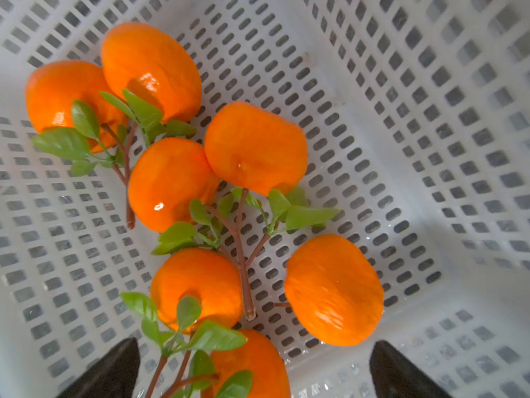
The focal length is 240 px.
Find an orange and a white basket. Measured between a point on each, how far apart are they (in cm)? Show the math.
Orange: at (255, 144), depth: about 12.6 cm
White basket: at (449, 103), depth: about 11.0 cm
Gap in the image plane: about 9.1 cm
Depth gap = 12.6 - 11.0 = 1.6 cm
Straight-line distance = sqrt(gap in the image plane^2 + depth gap^2) = sqrt(9.1^2 + 1.6^2) = 9.2 cm
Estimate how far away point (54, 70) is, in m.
0.149
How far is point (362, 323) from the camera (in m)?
0.127
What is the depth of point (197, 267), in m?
0.140
